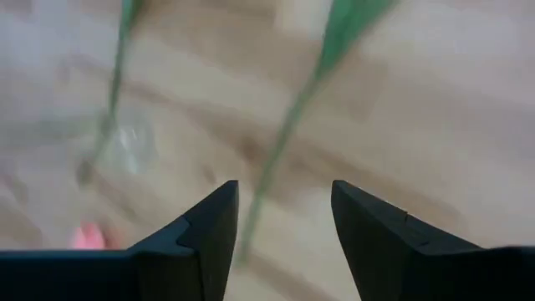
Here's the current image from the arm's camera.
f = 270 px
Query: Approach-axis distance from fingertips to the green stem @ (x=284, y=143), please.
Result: Around 11.0 cm to go.
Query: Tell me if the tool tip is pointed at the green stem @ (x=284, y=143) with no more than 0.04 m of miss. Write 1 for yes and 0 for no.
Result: 1
